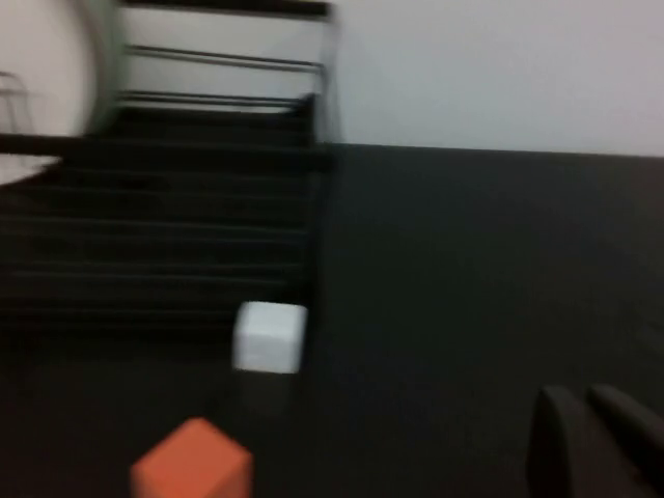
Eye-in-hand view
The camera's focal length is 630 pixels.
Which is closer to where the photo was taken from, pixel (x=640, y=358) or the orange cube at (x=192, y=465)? the orange cube at (x=192, y=465)
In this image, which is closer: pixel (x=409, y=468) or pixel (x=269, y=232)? pixel (x=409, y=468)
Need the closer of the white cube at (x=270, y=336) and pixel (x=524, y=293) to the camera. the white cube at (x=270, y=336)
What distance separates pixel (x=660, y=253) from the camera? 53.1 cm
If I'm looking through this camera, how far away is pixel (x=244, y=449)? 34.6 cm
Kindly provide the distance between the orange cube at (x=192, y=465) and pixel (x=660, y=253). 42.7 cm
